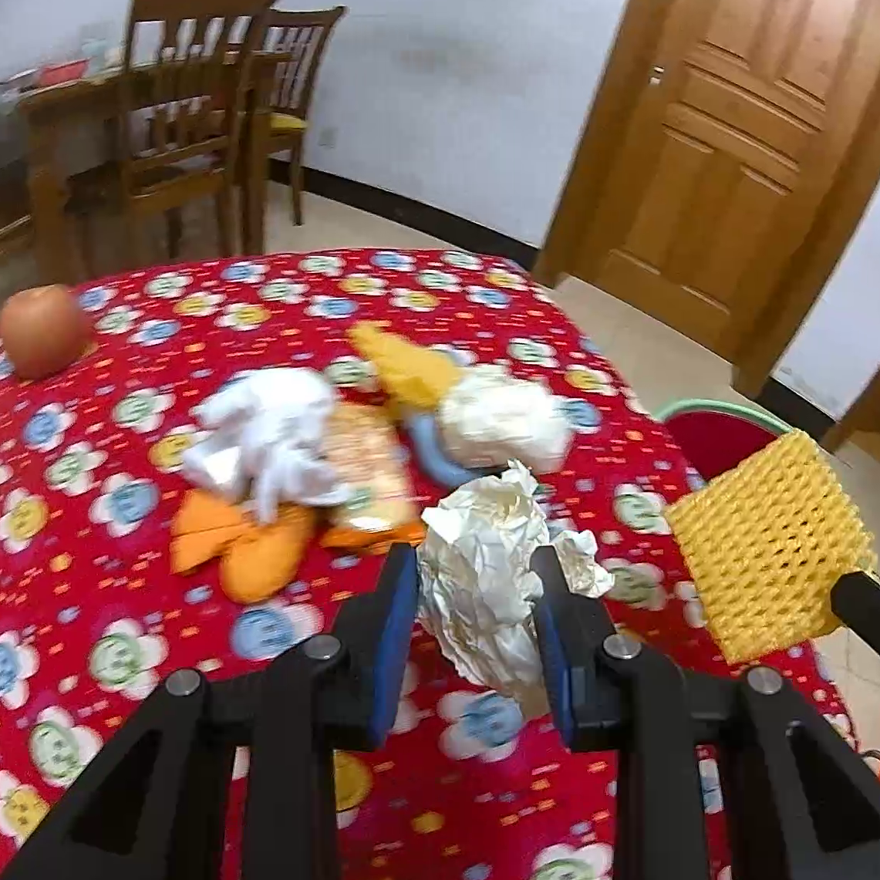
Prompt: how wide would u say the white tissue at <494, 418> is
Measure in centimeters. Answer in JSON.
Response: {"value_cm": 4.5}

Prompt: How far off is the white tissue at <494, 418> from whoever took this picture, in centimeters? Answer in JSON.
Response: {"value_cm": 22.5}

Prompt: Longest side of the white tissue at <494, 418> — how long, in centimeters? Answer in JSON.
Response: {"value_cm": 6.5}

